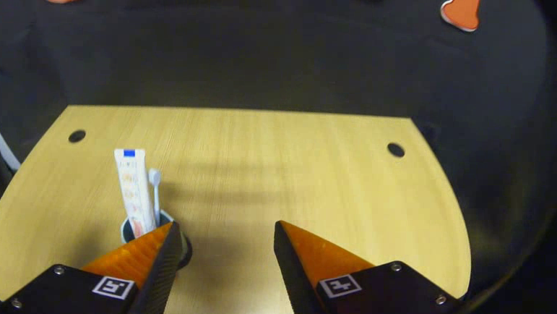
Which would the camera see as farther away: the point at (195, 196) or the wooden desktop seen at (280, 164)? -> That would be the wooden desktop seen at (280, 164).
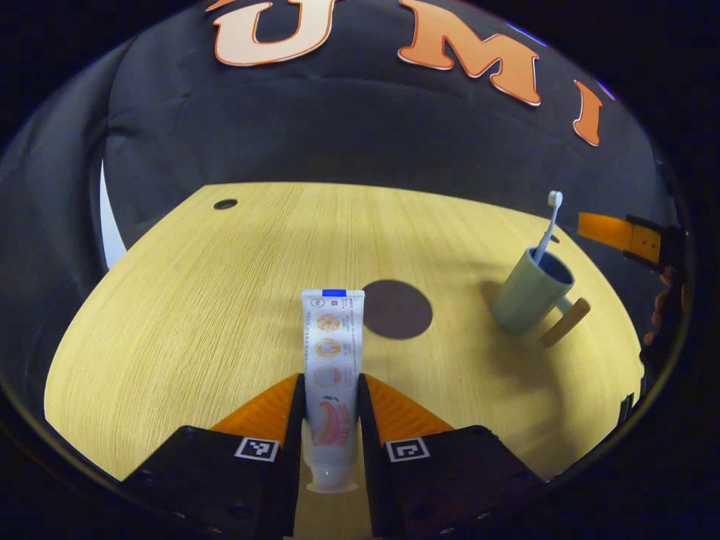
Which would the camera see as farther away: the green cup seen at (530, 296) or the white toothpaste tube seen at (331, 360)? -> That would be the green cup.
